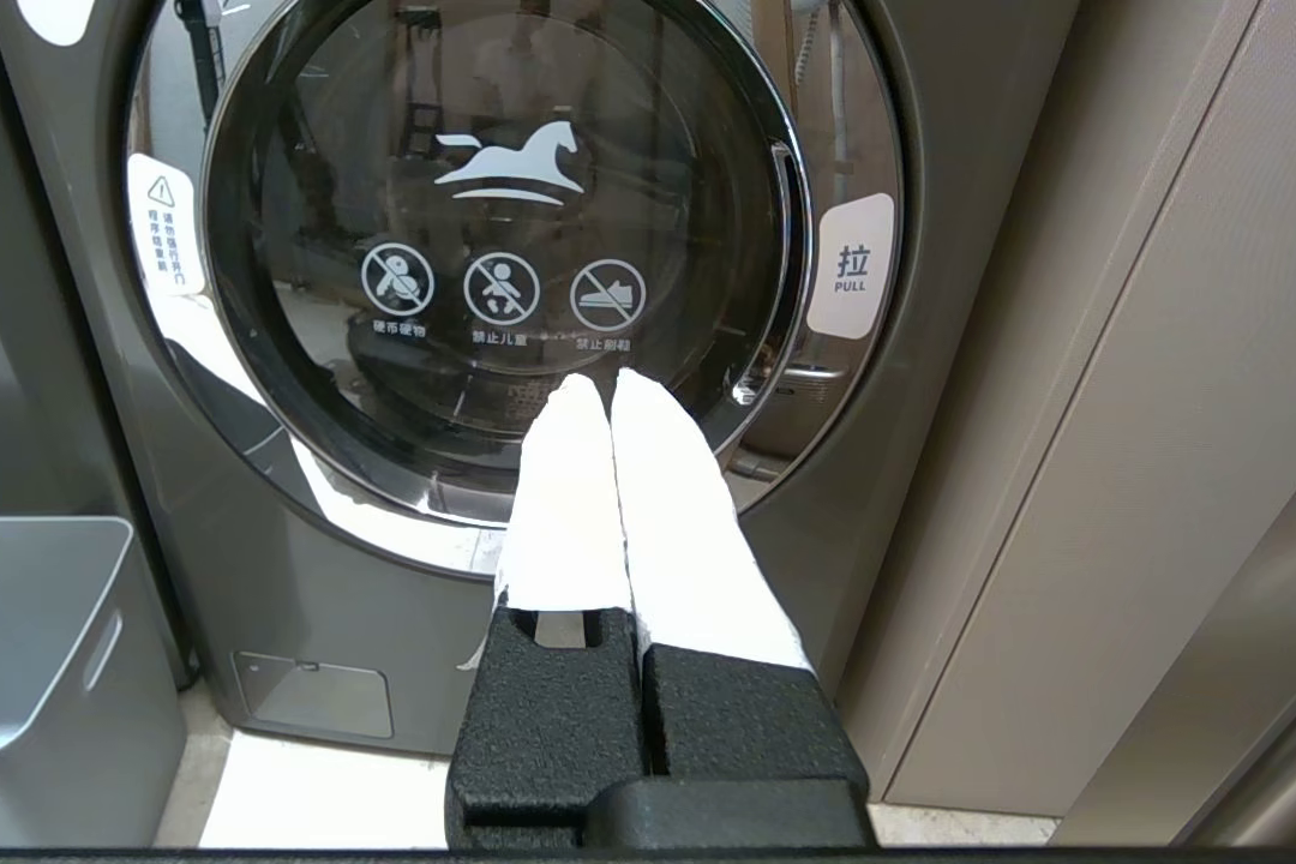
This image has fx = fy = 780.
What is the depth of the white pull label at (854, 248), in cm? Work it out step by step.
Physical size ≈ 9.4 cm
Edge pixels: (842, 337), (861, 200)
Apparent size = sqrt((861 - 842)^2 + (337 - 200)^2) = 138 px
Distance from the camera = focal length * physical size / apparent size = 780 * 9.4 / 138 = 53.1 cm
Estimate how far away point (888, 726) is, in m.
0.771
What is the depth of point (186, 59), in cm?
48.6
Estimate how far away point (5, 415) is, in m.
0.678
